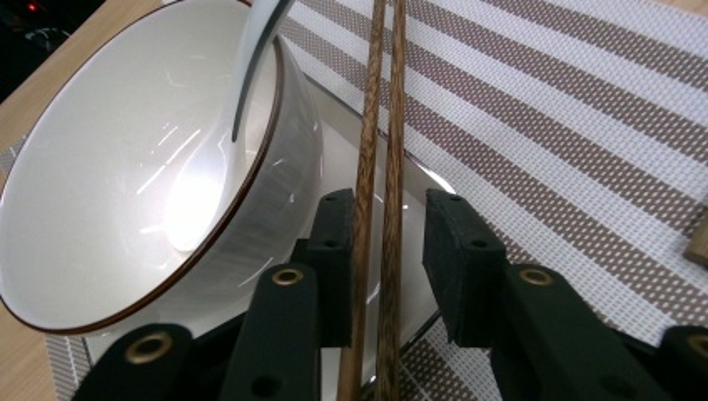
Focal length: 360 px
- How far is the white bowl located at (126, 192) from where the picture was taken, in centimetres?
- about 15 centimetres
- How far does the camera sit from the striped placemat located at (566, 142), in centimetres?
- about 13 centimetres
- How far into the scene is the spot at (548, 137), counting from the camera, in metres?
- about 0.13 metres
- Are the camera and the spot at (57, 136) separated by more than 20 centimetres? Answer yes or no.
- no
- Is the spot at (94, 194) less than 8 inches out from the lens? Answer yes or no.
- yes
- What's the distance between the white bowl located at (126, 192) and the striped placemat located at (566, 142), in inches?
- about 7 inches
